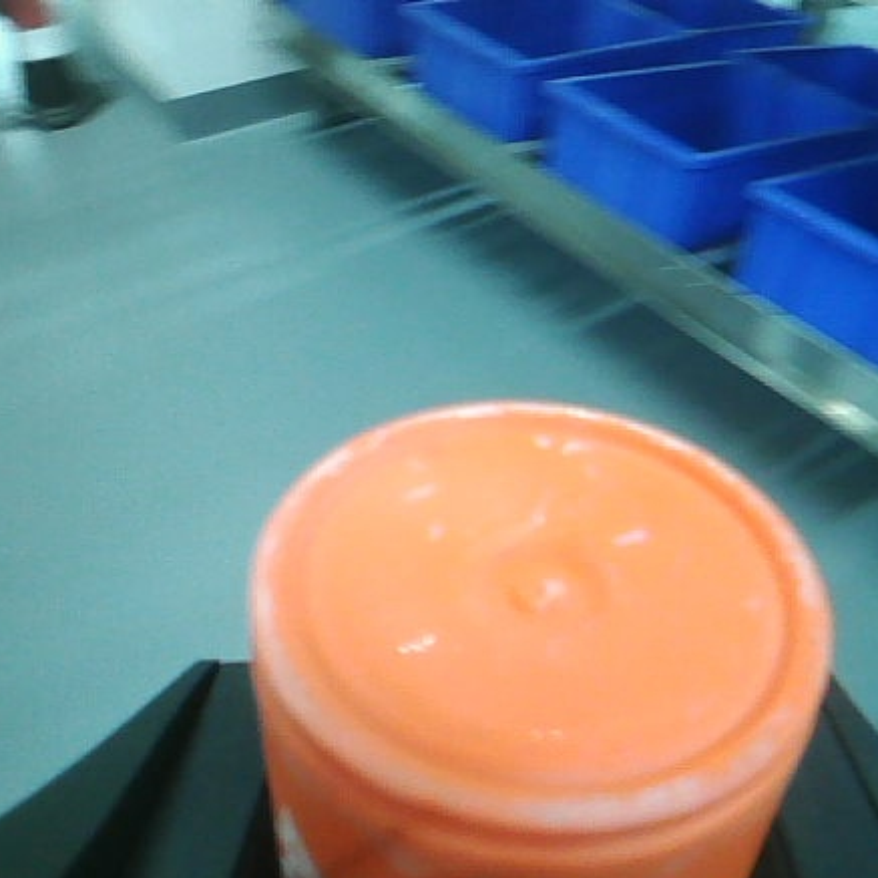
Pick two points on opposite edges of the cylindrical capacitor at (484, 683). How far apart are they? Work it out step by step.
True span ≈ 4.9 cm
Edge pixels: (256, 683), (826, 683)
Span in the image = 826 - 256 = 570 px
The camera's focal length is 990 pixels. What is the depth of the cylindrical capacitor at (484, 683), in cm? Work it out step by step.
Distance = focal length × true span / span in the image = 990 × 4.9 / 570 = 8.5 cm
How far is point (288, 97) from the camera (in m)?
2.58
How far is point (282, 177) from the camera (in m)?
2.34
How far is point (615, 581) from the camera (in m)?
0.09
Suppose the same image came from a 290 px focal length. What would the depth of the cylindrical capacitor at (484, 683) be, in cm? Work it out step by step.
Distance = focal length × true span / span in the image = 290 × 4.9 / 570 = 2.5 cm
